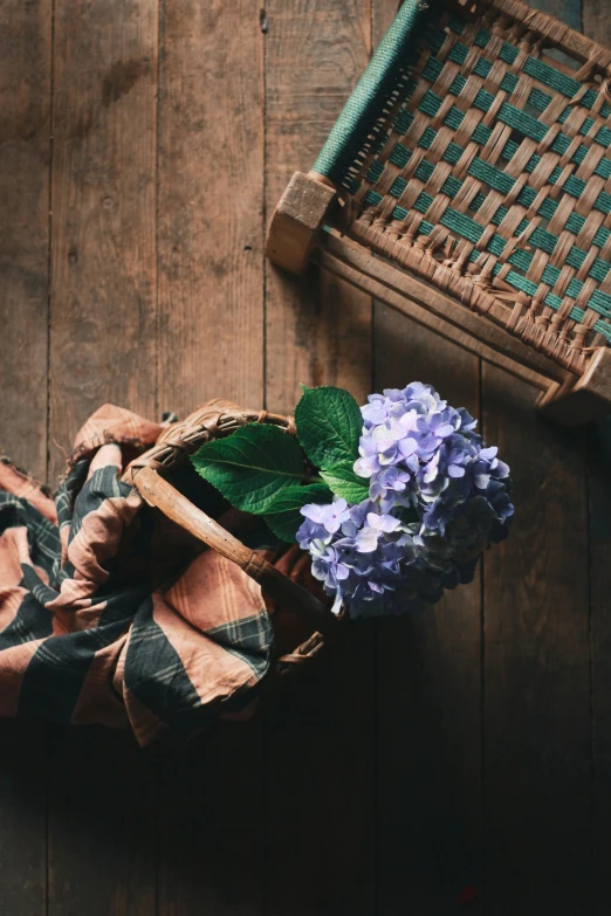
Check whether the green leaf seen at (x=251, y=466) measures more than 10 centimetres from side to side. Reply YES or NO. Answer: NO
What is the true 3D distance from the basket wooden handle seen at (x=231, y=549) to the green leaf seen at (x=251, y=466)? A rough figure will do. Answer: Best guess: 9 centimetres.
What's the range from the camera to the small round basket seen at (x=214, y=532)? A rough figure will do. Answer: 98 centimetres from the camera.
